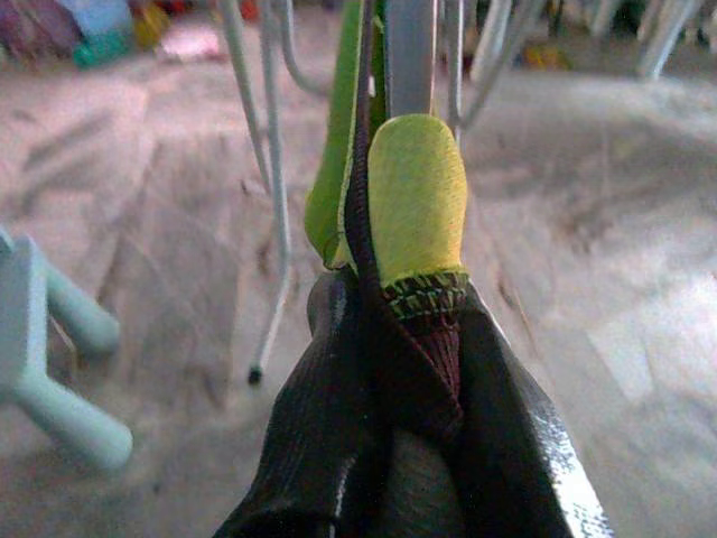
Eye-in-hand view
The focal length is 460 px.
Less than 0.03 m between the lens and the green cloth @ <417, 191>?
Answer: no
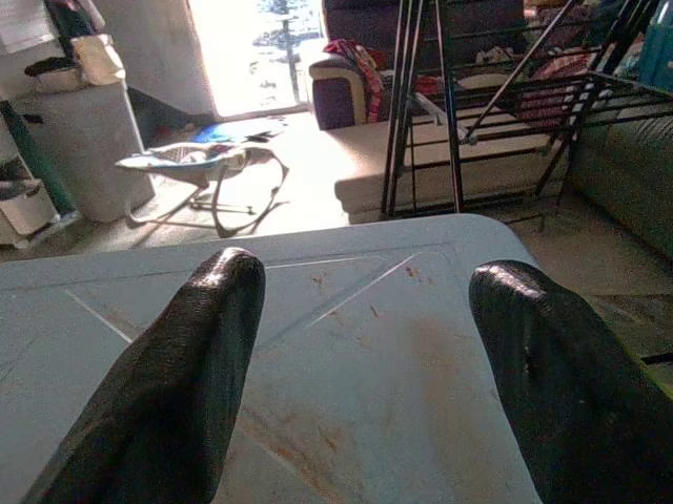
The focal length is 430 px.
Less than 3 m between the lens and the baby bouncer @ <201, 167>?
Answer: yes
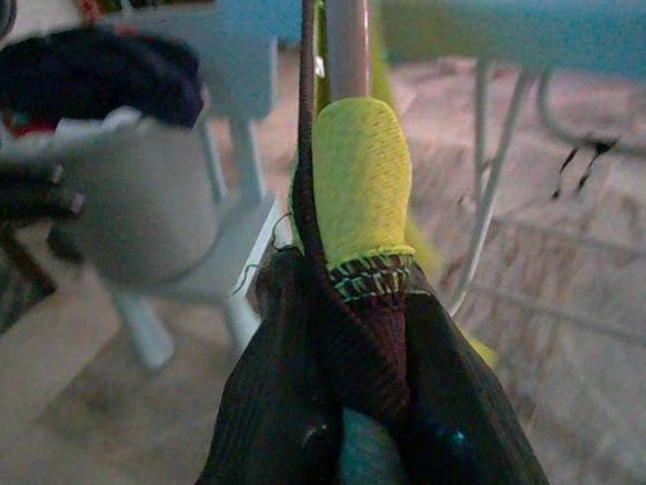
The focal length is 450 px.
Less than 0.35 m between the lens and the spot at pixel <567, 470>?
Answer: no
